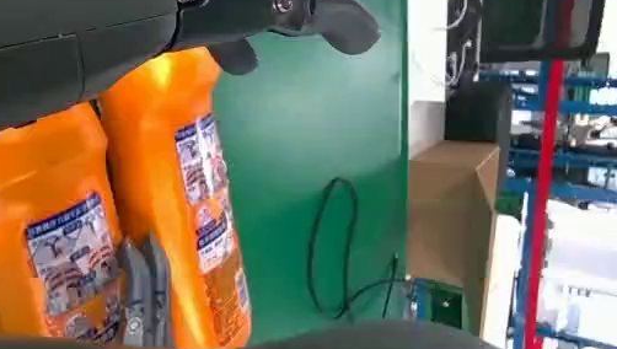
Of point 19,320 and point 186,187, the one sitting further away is point 186,187.
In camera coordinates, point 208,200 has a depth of 0.335 m.
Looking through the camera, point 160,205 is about 0.301 m away.
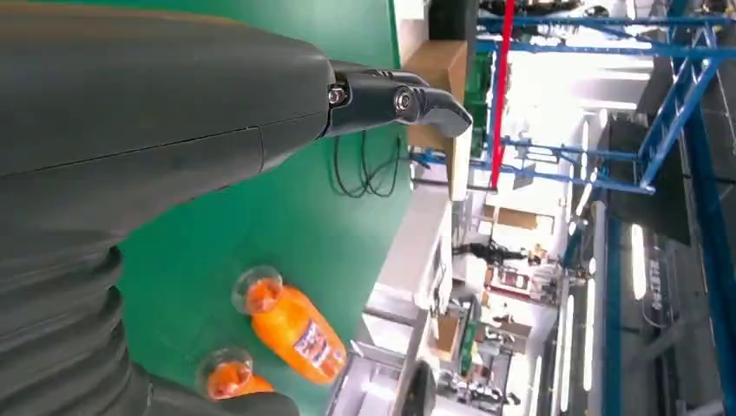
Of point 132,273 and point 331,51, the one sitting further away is point 331,51.
